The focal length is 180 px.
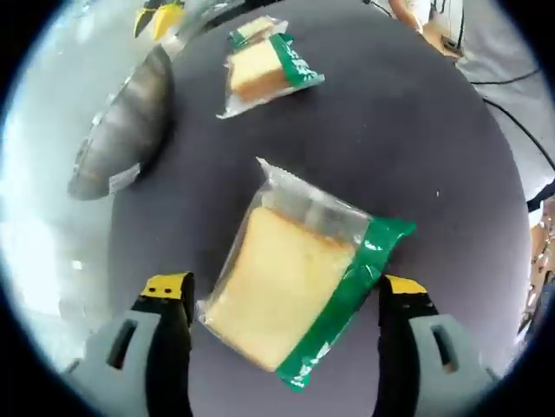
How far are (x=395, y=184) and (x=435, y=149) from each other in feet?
0.198

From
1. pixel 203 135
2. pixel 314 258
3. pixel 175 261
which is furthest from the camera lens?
pixel 203 135

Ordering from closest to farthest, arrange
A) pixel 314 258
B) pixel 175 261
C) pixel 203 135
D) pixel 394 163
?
pixel 314 258 → pixel 394 163 → pixel 175 261 → pixel 203 135

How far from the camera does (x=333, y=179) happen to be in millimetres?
138

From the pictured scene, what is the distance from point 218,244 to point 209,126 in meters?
0.149

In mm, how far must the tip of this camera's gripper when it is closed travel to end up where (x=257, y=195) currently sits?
67

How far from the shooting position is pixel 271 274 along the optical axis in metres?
0.098

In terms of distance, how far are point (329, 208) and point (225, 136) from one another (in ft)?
0.476

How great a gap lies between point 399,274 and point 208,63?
47.7 centimetres

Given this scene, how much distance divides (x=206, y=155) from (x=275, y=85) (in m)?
0.108

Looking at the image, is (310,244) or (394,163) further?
(394,163)

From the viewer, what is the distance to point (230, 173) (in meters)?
0.171

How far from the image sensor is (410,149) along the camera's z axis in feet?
0.408

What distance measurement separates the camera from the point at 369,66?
0.164 m

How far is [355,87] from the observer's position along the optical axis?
0.522 ft

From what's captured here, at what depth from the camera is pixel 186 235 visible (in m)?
0.166

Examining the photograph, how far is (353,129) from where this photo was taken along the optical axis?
14.5cm

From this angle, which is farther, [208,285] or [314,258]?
[208,285]

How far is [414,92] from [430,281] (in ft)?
0.619

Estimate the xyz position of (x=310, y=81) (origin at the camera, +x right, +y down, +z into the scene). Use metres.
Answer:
(0.028, -0.125, 0.157)

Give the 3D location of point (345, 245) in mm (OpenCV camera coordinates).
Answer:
(33, 22, 92)

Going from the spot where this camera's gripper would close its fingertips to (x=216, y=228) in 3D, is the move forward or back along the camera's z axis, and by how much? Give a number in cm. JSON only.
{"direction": "forward", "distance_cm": 3.2}

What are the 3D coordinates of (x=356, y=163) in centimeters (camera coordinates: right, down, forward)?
(5.9, -3.1, 13.6)

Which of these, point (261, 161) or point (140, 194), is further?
point (140, 194)

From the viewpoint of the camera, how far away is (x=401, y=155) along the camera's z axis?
0.413 ft

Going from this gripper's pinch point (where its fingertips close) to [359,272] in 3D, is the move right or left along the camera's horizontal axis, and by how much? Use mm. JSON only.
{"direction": "right", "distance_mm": 41}

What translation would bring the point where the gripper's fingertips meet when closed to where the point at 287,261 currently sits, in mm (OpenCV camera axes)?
(5, -18, -27)
